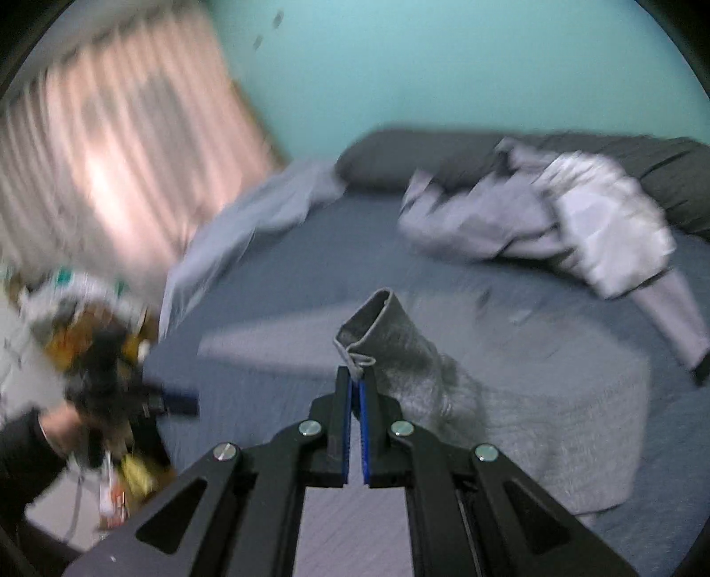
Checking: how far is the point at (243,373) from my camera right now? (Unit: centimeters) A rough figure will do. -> 49 cm
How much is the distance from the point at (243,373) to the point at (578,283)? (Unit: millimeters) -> 636 mm
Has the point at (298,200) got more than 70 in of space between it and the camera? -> nope
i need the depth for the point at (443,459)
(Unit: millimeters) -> 65 mm
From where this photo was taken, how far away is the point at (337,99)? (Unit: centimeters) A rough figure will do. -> 94 cm
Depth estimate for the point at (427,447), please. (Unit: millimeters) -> 70 mm
